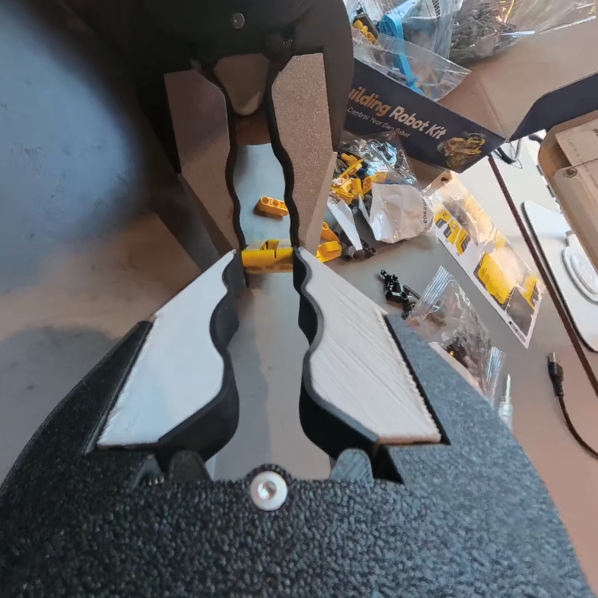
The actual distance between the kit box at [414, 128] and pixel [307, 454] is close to 31.8 centimeters.
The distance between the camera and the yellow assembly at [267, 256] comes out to 14.5 centimeters.
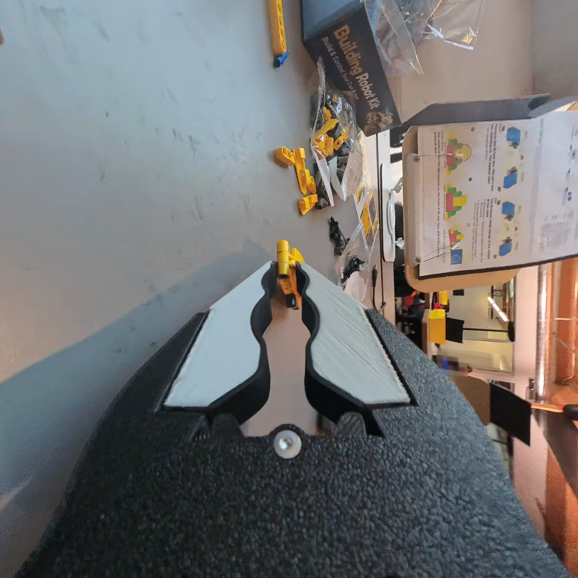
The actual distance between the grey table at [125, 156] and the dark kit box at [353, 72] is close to 28.6 centimeters.
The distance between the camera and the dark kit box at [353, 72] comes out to 26.9 centimeters.
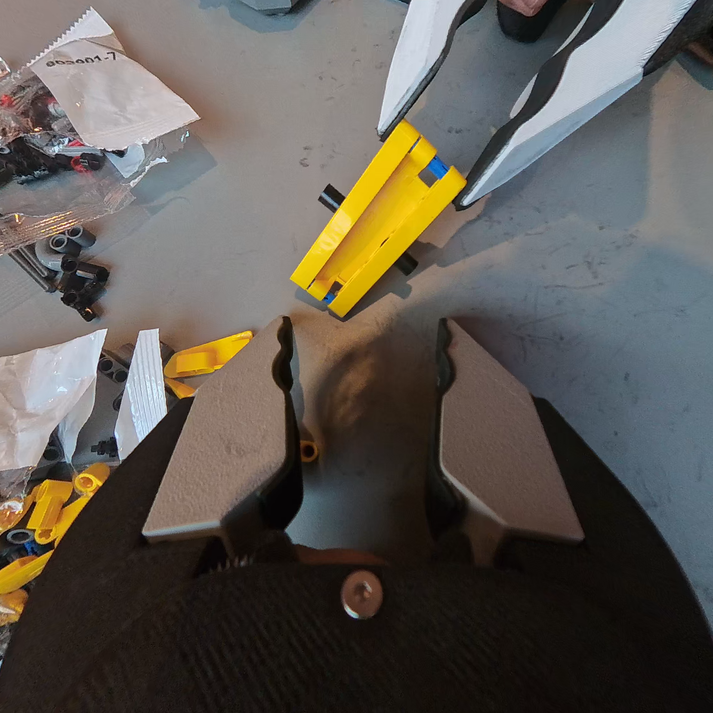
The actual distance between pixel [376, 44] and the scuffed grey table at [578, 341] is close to 19.1 centimeters.
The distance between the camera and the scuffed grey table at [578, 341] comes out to 14.9 centimeters.
